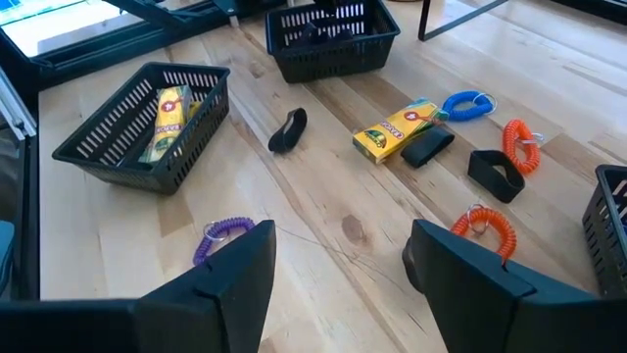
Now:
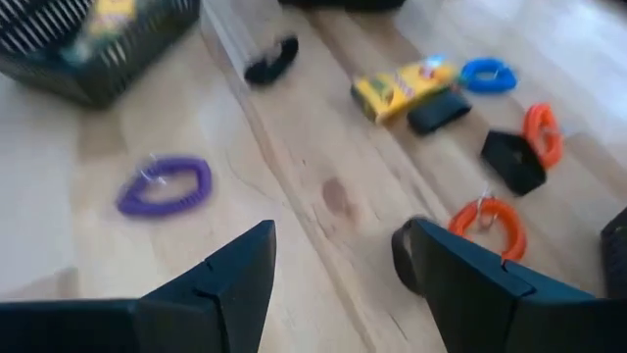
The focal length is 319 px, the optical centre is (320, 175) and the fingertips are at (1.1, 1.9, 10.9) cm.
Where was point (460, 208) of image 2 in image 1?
[455, 221]
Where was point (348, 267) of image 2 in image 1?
[370, 282]
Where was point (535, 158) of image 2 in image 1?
[514, 168]
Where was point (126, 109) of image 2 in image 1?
[187, 190]
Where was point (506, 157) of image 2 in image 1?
[488, 172]
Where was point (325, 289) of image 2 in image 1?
[354, 302]
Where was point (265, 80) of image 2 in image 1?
[285, 147]
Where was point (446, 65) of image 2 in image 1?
[427, 105]
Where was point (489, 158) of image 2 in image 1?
[474, 175]
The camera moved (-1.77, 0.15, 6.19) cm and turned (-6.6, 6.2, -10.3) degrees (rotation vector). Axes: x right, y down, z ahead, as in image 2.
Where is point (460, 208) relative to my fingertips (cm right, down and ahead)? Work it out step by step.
Match in image 1: (455, 221)
Lens distortion: small
Corrected for the turn = (455, 221) rotated by (6.6, -6.2, 10.3) degrees = (408, 202)
Parallax in x = 408 - 460 = -52 px
Pixels from centre = 408 - 320 = 88 px
Depth = (focal length × move right - pixels from centre × move ahead) / parallax = (319 × (-1.77) - 88 × 6.19) / (-52) = (-564.63 - 544.72) / (-52) = -1109.35 / (-52) = 21.3 cm
Right of the camera = (x - centre x) × depth / focal length = (460 - 320) × 21.3 / 319 = 9.3 cm
Down from the camera = (y - centre y) × depth / focal length = (208 - 175) × 21.3 / 319 = 2.2 cm
From the fingertips = (right, down, depth) - fingertips = (9.3, 2.2, 21.3) - (1.1, 1.9, 10.9) = (8.2, 0.3, 10.4) cm
Between the fingers? no
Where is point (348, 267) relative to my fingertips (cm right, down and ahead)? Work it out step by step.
Match in image 1: (370, 282)
Lens distortion: small
Corrected for the turn = (370, 282) rotated by (6.6, -6.2, 10.3) degrees = (318, 246)
Parallax in x = 318 - 348 = -30 px
Pixels from centre = 318 - 320 = -2 px
Depth = (focal length × move right - pixels from centre × move ahead) / parallax = (319 × (-1.77) - (-2) × 6.19) / (-30) = (-564.63 - (-12.38)) / (-30) = -552.25 / (-30) = 18.4 cm
Right of the camera = (x - centre x) × depth / focal length = (348 - 320) × 18.4 / 319 = 1.6 cm
Down from the camera = (y - centre y) × depth / focal length = (267 - 175) × 18.4 / 319 = 5.3 cm
From the fingertips = (right, down, depth) - fingertips = (1.6, 5.3, 18.4) - (1.1, 1.9, 10.9) = (0.5, 3.4, 7.5) cm
Between the fingers? no
